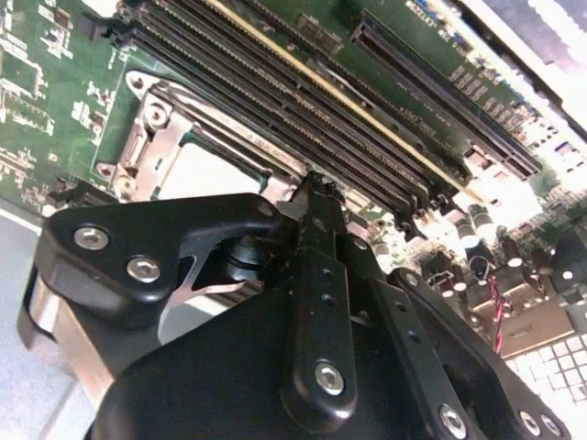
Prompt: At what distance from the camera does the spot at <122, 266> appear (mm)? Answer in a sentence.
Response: The distance between the lens and the spot at <122, 266> is 69 millimetres.

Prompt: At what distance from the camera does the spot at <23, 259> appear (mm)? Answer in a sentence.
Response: The distance between the lens and the spot at <23, 259> is 197 millimetres.

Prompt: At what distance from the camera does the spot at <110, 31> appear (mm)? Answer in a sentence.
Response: The distance between the lens and the spot at <110, 31> is 121 millimetres.

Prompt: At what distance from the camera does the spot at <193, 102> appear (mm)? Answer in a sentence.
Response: The distance between the lens and the spot at <193, 102> is 149 millimetres.

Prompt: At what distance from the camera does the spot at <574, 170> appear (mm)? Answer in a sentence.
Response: The distance between the lens and the spot at <574, 170> is 147 millimetres.

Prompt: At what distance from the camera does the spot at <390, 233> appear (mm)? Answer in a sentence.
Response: The distance between the lens and the spot at <390, 233> is 183 millimetres.

